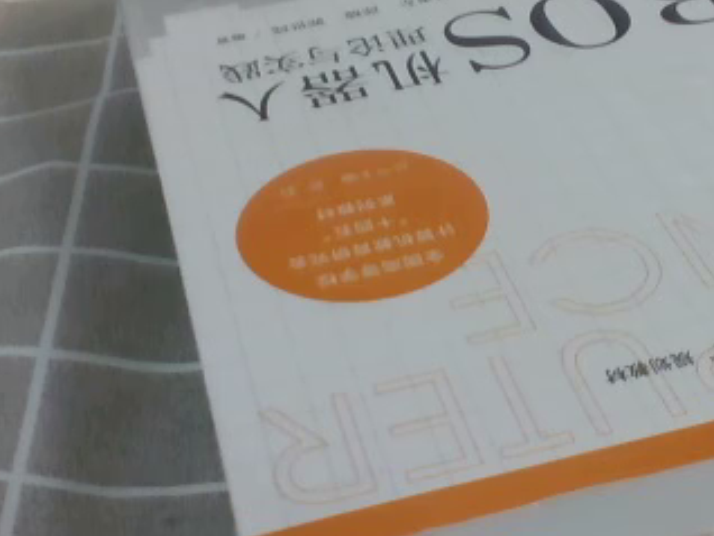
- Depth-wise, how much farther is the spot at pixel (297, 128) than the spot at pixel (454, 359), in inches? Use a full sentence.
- Subtracting the depth of the spot at pixel (454, 359) from that of the spot at pixel (297, 128) gives 2.5 inches.
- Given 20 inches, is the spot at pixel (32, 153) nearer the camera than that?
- Yep.
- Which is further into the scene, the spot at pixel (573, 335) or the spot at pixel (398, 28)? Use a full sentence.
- Between the spot at pixel (398, 28) and the spot at pixel (573, 335), the one that lies farther from the camera is the spot at pixel (398, 28).
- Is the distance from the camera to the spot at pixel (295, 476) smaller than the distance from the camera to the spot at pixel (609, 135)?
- Yep.
